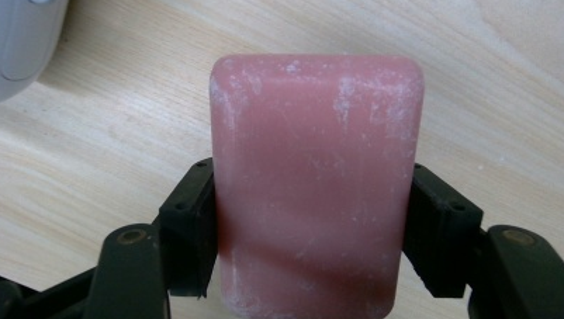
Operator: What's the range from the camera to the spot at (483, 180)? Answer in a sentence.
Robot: Measured from the camera, the spot at (483, 180) is 15.6 cm away.
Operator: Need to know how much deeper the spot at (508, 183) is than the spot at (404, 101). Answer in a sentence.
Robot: The depth of the spot at (508, 183) exceeds that of the spot at (404, 101) by 8.8 cm.
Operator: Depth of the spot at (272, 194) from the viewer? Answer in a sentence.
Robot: Along the camera's viewing axis, the spot at (272, 194) is 7.5 cm out.
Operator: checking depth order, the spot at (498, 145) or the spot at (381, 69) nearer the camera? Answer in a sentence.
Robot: In the depth comparison of the spot at (498, 145) and the spot at (381, 69), the closer one is the spot at (381, 69).
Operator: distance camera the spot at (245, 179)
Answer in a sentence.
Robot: The distance from the camera to the spot at (245, 179) is 7.4 cm.
